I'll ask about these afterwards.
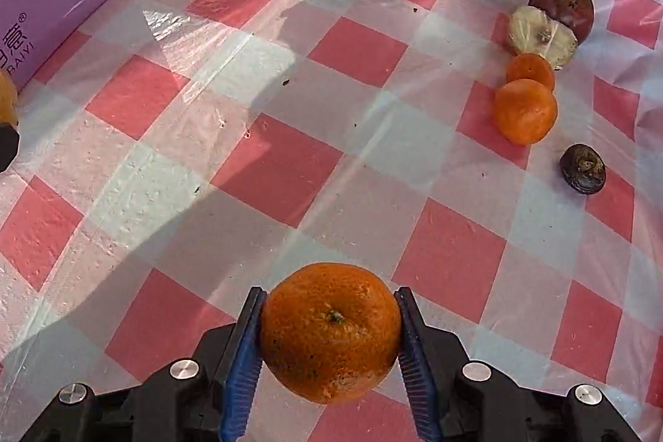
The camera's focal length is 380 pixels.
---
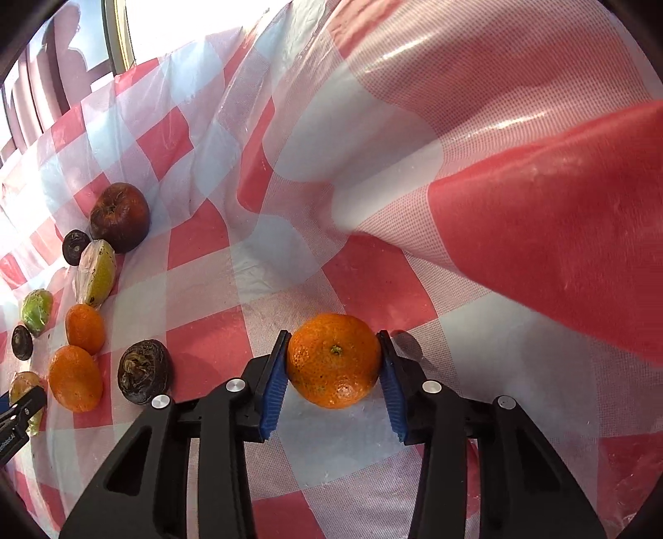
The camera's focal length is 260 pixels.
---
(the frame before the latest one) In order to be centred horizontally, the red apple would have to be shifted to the left.
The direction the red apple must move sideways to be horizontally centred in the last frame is right.
